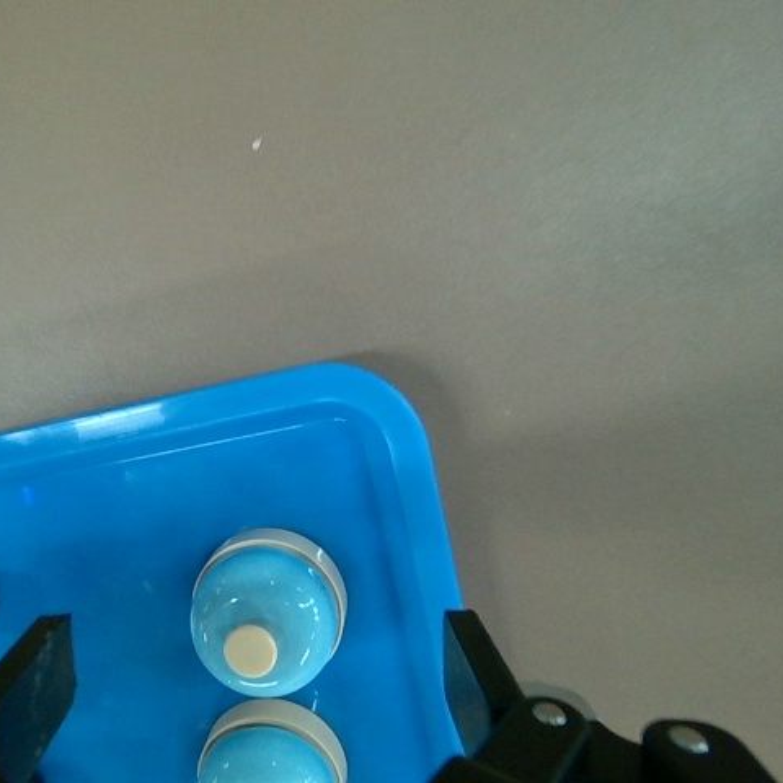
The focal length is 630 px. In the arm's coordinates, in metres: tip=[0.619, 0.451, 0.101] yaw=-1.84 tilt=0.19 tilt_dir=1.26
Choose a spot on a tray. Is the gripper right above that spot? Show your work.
Tray: pixel (93, 514)
Going straight down, the gripper lands at: (315, 511)
Offset right in the picture ≈ -0.098 m
Offset up in the picture ≈ -0.004 m
Picture right, in the arm's axes = (cos(yaw), sin(yaw)) = (cos(-1.84), sin(-1.84)) = (-0.266, -0.964)
Picture up, in the arm's axes = (-sin(yaw), cos(yaw)) = (0.964, -0.266)
Move = offset right × picture right + offset up × picture up = -0.098 × (-0.266, -0.964) + (-0.004) × (0.964, -0.266) = (0.022, 0.096) m
Target = tip + move = (0.619, 0.451) + (0.022, 0.096) = (0.641, 0.547) m
Length of the move = √(0.022² + 0.096²) = 0.098 m
Lined up (within 0.02 m)? 0.098 ≥ 0.02, so no
